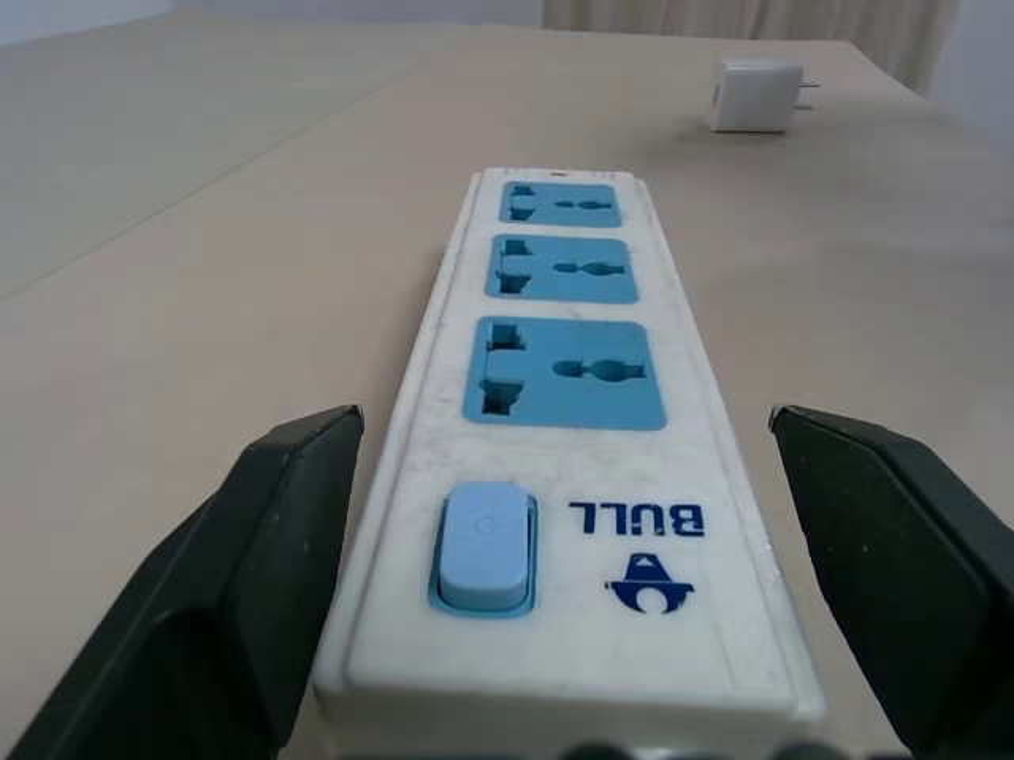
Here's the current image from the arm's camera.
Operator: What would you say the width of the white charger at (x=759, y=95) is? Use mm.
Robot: My estimate is 47 millimeters.
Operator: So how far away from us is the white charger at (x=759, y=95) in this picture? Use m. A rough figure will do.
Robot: It's about 0.34 meters away.
